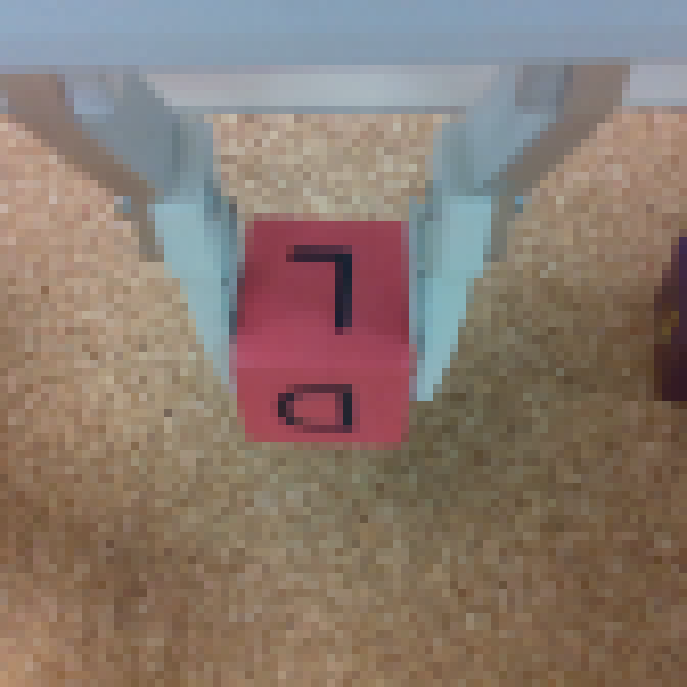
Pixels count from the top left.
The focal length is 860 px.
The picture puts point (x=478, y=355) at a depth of 0.258 meters.
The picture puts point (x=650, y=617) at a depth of 0.221 meters.
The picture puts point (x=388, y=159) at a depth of 0.294 meters.
